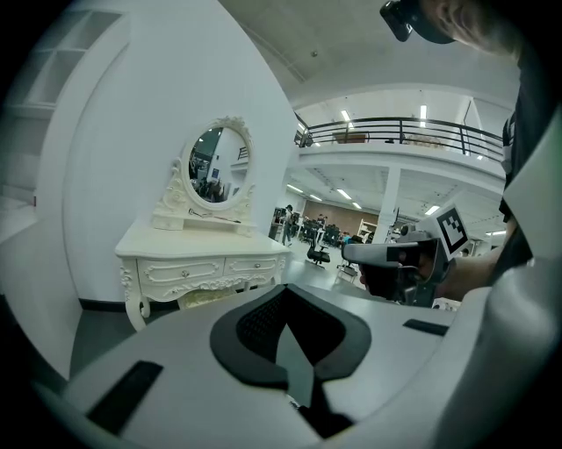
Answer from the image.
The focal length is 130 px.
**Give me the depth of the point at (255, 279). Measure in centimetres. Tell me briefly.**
From where the picture was taken, the point at (255, 279) is about 81.1 cm away.

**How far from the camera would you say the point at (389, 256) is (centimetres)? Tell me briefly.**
From the lens, the point at (389, 256) is about 14.7 cm away.

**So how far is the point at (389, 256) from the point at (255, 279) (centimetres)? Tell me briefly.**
The straight-line distance between the point at (389, 256) and the point at (255, 279) is 80.4 cm.

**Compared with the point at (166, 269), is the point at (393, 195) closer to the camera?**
no

